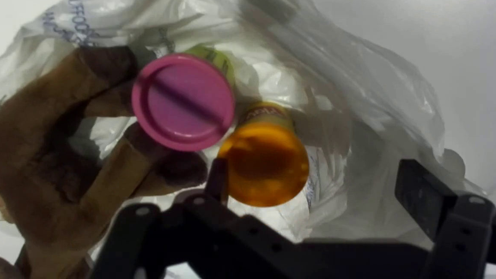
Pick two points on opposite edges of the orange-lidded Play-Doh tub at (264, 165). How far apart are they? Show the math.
True size ≈ 5.1 cm
Edge pixels: (252, 117), (276, 205)
Apparent size = √((276 − 252)² + (205 − 117)²) = 91 px
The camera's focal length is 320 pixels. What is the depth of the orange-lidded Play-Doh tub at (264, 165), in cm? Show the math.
Depth = focal length × true size ÷ apparent size = 320 × 5.1 ÷ 91 = 17.9 cm
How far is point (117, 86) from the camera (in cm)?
18.7
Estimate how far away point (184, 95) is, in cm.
15.8
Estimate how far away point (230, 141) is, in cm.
16.6
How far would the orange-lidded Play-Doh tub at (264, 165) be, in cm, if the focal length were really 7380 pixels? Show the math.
Depth = focal length × true size ÷ apparent size = 7380 × 5.1 ÷ 91 = 413.6 cm
